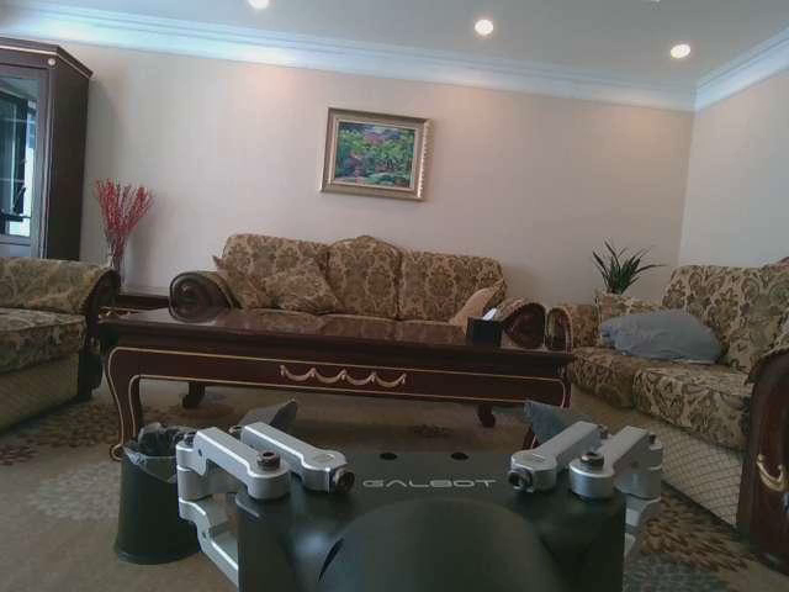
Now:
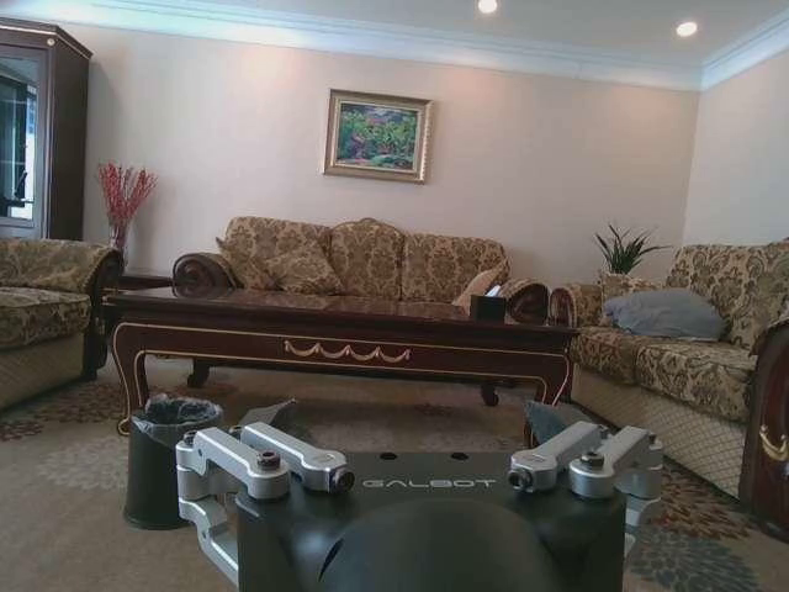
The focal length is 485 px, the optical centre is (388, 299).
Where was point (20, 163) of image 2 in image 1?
[19, 180]
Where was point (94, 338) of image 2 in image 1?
[89, 358]
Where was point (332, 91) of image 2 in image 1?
[330, 110]
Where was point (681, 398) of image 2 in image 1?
[677, 424]
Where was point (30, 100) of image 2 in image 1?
[30, 117]
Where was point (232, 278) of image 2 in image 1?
[229, 297]
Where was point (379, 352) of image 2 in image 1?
[375, 376]
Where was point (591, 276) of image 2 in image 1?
[588, 296]
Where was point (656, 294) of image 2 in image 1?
[652, 315]
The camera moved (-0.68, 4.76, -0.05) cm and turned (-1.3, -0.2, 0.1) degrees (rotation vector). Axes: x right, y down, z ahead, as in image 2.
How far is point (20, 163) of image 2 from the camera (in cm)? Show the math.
In image 1: (19, 180)
Lens distortion: small
Corrected for the turn = (19, 180) rotated by (1.3, 0.2, -0.1) degrees = (19, 169)
Disparity in y = 169 − 163 = 6 px, too small to triangulate
Estimated depth ≈ 327.4 cm
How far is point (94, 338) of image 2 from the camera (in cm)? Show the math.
In image 1: (89, 358)
Lens distortion: small
Corrected for the turn = (89, 358) rotated by (1.3, 0.2, -0.1) degrees = (92, 347)
Disparity in y = 347 − 338 = 9 px, too small to triangulate
Estimated depth ≈ 232.6 cm
